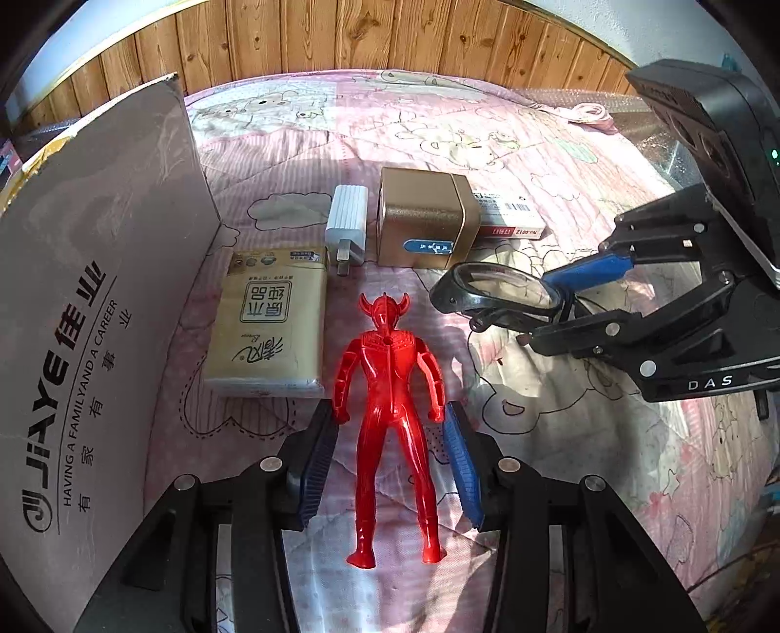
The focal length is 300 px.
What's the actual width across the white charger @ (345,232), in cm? 2.2 centimetres.
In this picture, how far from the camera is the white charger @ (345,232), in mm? 155 millimetres.
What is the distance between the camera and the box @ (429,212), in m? 0.143 metres.
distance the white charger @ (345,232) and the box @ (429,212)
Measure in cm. 4.6 centimetres.
